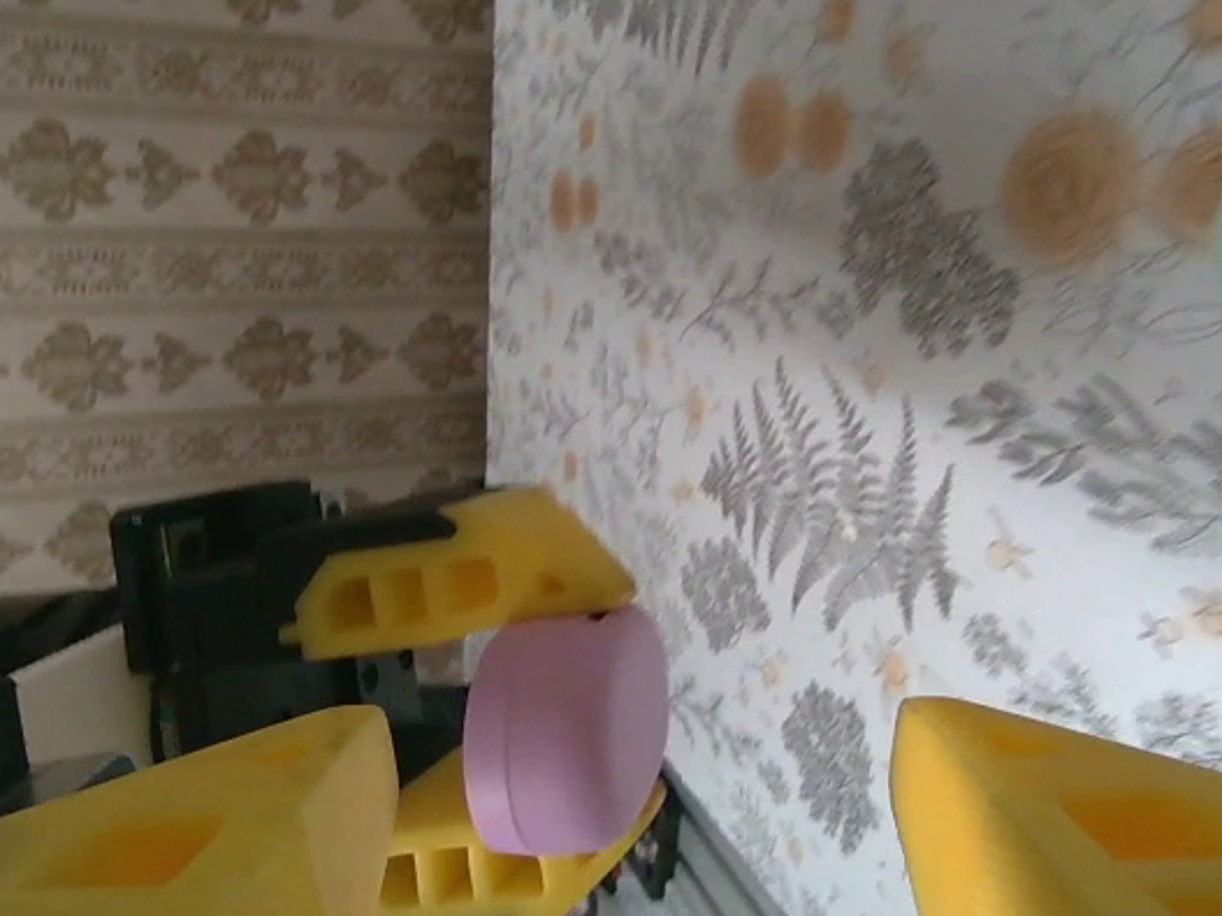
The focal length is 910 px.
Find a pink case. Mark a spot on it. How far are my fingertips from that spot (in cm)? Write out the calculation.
Where the fingertips would meet: pixel (644, 743), depth ≈ 9.3 cm
Pink case: pixel (566, 706), depth ≈ 15.5 cm
Ahead = object depth - fingertip depth = 15.5 - 9.3 = 6.2 cm
Right of the fingertips ≈ -1.3 cm
Down from the fingertips ≈ 1.7 cm
Distance = √(ahead² + right² + down²) = √(6.2² + (-1.3)² + 1.7²) = 6.6 cm
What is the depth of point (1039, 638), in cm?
25.3
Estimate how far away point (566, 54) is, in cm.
53.1
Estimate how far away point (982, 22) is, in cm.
25.6
